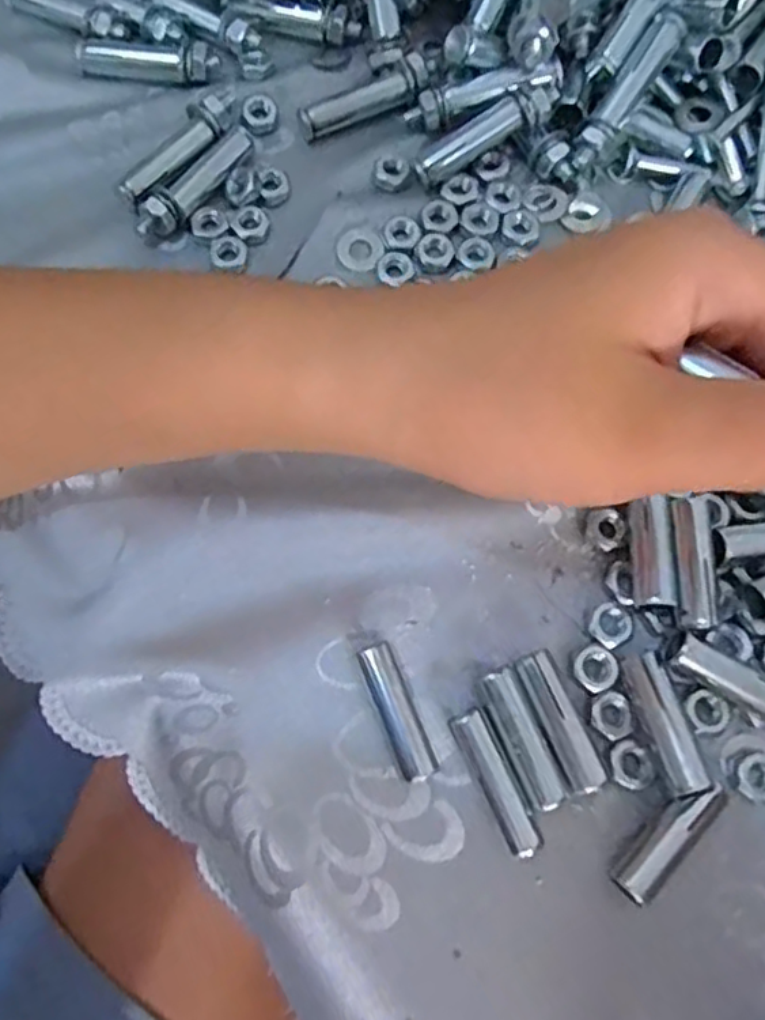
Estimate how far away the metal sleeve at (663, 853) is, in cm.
21.1
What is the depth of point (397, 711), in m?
0.22
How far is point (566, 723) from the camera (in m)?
0.22
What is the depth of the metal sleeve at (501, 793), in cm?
21.6
